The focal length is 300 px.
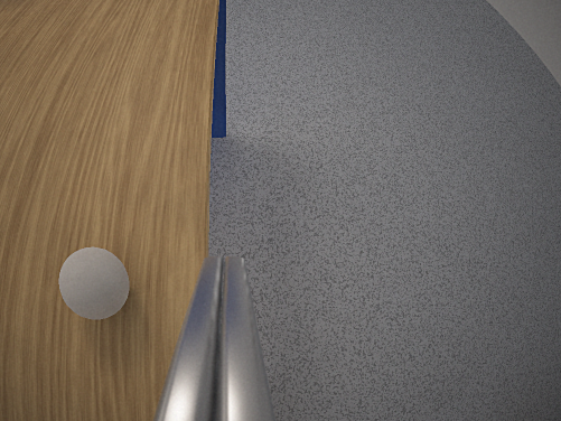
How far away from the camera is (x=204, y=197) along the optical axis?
0.883ft

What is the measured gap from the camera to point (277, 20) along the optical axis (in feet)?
5.895

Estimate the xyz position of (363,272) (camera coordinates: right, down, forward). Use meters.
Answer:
(0.327, 0.245, 1.138)

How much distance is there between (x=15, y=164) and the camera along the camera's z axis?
0.812ft

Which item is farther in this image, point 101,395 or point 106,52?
point 106,52

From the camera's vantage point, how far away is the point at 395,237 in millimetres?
1222

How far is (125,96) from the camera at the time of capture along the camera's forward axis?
307mm

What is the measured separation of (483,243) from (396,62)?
4.257 feet

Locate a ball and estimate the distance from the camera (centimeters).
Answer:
(94, 283), 17.2 centimeters

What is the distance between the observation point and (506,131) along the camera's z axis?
1713 millimetres

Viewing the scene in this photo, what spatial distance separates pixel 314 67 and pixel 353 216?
0.937 metres

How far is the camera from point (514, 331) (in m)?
1.107

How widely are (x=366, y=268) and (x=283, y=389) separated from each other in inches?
21.79

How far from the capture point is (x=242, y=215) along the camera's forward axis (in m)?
1.163

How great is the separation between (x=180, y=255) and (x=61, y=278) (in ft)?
0.336

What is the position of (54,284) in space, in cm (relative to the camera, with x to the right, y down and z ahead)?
(-20.0, 7.1, 21.0)

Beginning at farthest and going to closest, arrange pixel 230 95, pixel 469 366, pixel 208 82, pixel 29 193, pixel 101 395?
pixel 230 95, pixel 469 366, pixel 208 82, pixel 29 193, pixel 101 395

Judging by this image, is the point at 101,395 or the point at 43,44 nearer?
the point at 101,395
